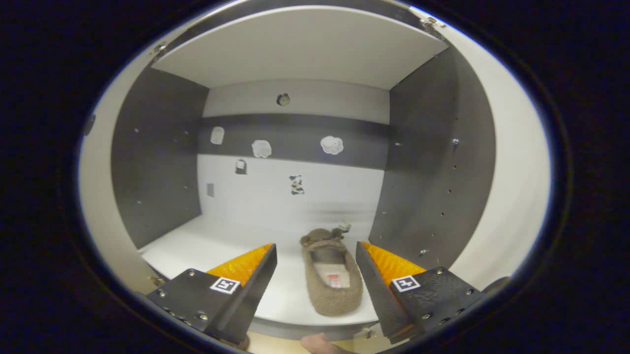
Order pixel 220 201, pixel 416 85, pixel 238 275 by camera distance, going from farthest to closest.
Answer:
pixel 220 201
pixel 416 85
pixel 238 275

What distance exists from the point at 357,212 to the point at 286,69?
42.7 centimetres

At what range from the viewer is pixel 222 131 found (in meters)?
0.34

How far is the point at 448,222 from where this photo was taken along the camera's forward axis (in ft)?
0.40

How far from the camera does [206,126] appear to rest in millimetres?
339

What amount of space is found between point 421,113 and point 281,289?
39.9 cm

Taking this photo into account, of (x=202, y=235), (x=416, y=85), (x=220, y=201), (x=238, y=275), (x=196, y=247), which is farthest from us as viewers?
(x=220, y=201)

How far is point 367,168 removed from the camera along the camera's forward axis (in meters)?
0.35

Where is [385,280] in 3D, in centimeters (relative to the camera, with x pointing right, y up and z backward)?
(4.5, -7.3, -7.6)

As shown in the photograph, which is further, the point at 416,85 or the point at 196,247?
the point at 196,247

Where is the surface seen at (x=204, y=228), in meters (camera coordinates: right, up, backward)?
(-0.306, -0.149, -0.337)

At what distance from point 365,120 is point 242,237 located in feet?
1.45

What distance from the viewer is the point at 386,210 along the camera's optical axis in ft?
1.01

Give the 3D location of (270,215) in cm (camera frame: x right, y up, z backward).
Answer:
(-11.8, -10.1, -38.8)

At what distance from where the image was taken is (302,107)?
0.33 m

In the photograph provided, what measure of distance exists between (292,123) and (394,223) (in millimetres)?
324

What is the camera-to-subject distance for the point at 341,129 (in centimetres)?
33.6

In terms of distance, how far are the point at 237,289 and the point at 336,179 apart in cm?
32.3

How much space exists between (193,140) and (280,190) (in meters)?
0.30

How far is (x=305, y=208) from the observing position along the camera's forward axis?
379mm

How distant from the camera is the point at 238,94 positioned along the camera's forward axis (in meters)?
0.32

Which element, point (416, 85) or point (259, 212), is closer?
point (416, 85)

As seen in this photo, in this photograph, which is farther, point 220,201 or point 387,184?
point 220,201
